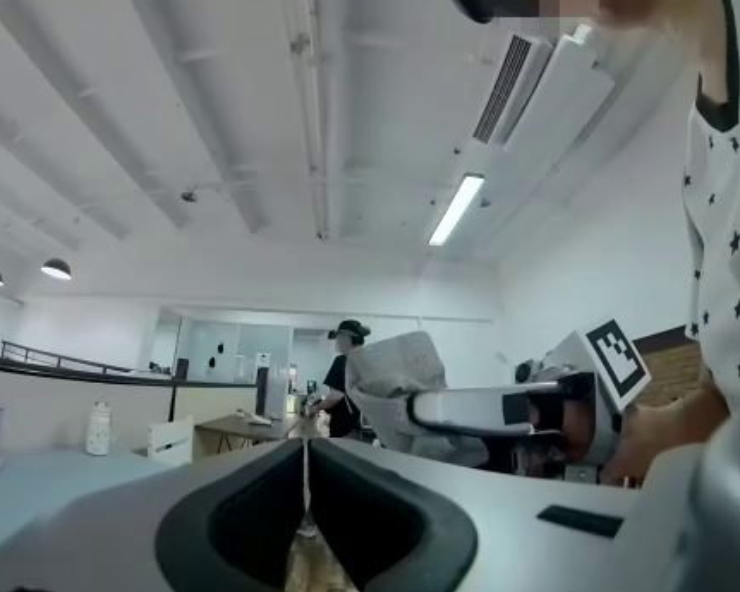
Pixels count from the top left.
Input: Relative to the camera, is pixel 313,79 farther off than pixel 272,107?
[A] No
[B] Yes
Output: A
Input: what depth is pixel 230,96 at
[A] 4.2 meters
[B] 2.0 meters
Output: B
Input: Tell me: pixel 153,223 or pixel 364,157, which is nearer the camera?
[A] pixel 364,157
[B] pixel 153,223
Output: A
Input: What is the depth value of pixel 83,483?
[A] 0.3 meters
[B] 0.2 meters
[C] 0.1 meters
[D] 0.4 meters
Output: A
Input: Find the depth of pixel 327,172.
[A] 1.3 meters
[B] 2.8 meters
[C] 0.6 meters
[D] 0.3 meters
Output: B
